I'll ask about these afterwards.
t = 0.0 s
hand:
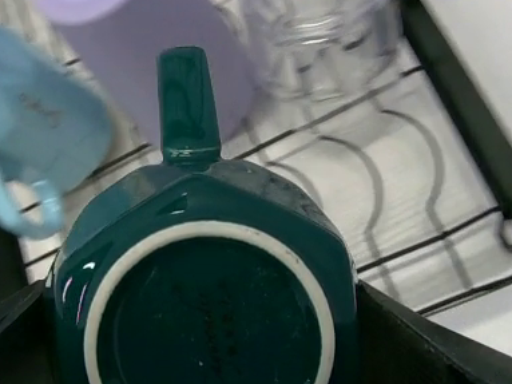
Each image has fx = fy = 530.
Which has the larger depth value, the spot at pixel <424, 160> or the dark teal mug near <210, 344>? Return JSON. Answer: {"value": "spot at pixel <424, 160>"}
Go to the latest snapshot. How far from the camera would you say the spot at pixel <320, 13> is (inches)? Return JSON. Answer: {"value_in": 9.2}
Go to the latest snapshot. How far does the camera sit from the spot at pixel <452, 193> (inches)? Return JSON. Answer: {"value_in": 11.9}
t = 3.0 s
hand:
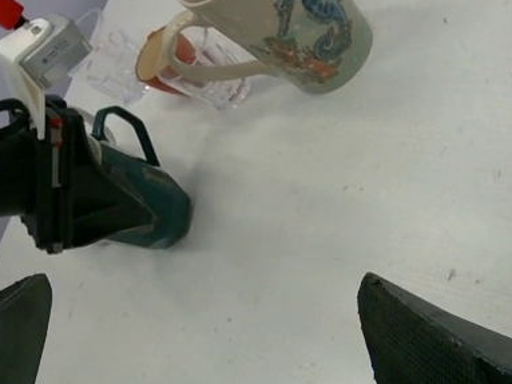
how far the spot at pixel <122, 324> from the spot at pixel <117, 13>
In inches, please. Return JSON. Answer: {"value_in": 18.9}
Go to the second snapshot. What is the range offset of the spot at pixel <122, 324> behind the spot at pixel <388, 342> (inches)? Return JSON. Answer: {"value_in": 14.1}
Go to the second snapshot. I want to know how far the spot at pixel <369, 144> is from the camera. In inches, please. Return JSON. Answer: {"value_in": 15.3}
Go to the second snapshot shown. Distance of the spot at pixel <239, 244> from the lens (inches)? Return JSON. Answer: {"value_in": 17.0}
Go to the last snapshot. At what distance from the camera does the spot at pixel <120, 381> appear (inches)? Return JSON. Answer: {"value_in": 18.0}
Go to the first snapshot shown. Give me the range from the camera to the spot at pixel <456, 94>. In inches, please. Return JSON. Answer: {"value_in": 11.0}
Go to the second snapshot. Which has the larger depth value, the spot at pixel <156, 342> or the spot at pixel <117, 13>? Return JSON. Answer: {"value": "spot at pixel <117, 13>"}
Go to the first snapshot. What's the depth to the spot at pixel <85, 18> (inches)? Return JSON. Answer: {"value_in": 8.2}
